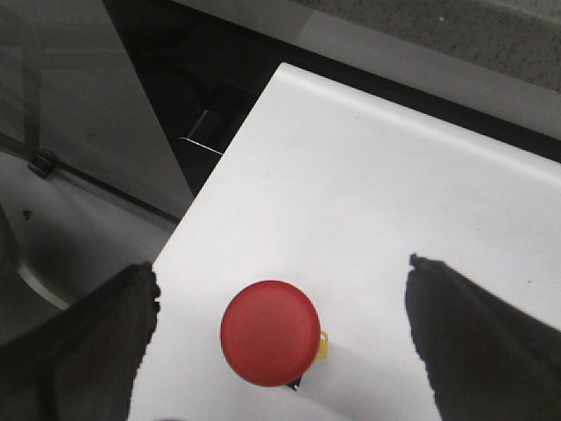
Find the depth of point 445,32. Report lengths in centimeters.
23.8
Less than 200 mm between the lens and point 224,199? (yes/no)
no
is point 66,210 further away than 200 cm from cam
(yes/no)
no
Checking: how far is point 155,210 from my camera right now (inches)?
40.2
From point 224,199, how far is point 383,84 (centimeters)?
13.9
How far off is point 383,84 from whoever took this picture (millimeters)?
306
